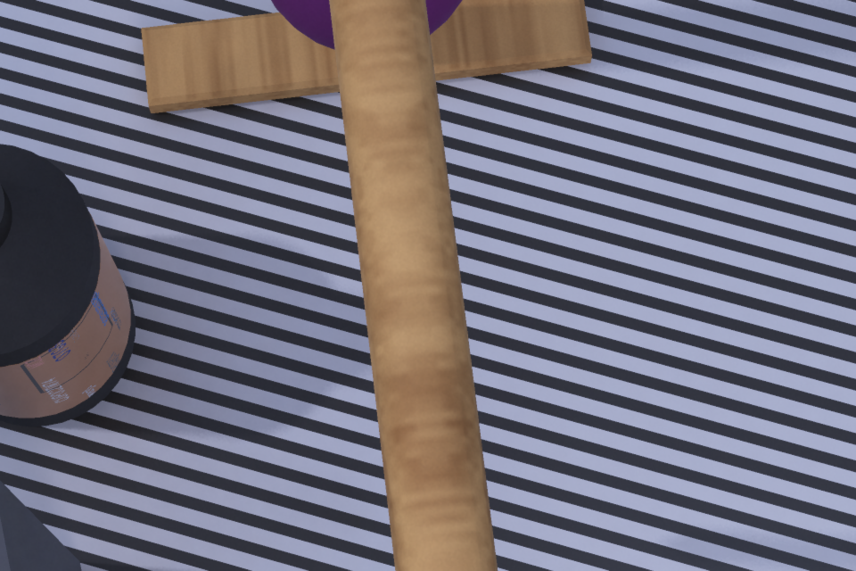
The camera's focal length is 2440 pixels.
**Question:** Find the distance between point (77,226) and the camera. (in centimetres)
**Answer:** 75.4 centimetres

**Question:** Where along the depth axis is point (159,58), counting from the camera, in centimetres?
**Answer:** 87.5 centimetres

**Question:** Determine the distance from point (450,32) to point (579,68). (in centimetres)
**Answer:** 4.9 centimetres

